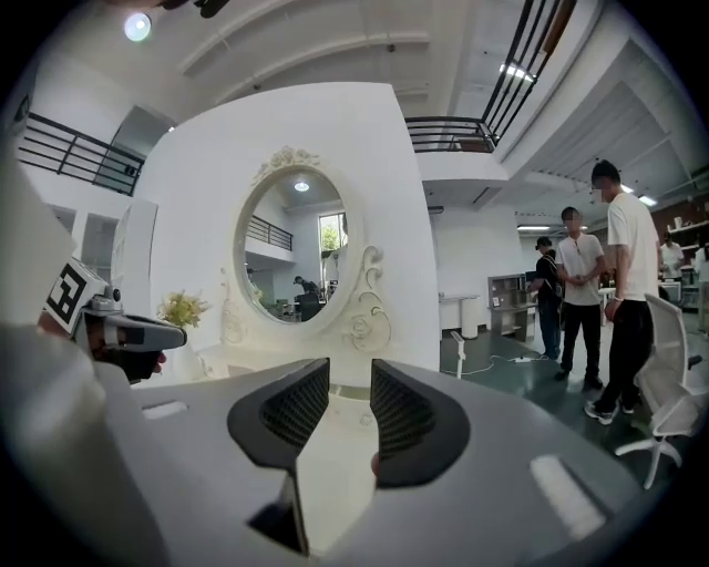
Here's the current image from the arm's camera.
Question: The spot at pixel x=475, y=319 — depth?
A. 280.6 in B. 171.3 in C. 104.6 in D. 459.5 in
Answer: C

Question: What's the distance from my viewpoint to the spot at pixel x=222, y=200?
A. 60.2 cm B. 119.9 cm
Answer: A

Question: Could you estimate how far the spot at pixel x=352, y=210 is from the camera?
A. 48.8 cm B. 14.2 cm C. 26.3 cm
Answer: A

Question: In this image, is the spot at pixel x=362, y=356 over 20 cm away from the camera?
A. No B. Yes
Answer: B

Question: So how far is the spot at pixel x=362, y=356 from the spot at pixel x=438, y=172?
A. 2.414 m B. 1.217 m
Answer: A

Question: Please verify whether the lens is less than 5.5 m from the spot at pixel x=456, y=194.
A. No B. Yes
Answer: B

